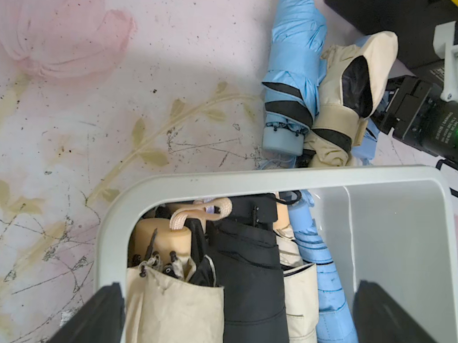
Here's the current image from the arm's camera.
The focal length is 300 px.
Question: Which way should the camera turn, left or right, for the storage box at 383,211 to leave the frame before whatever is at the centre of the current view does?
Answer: left

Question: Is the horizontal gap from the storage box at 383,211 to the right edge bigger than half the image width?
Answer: no

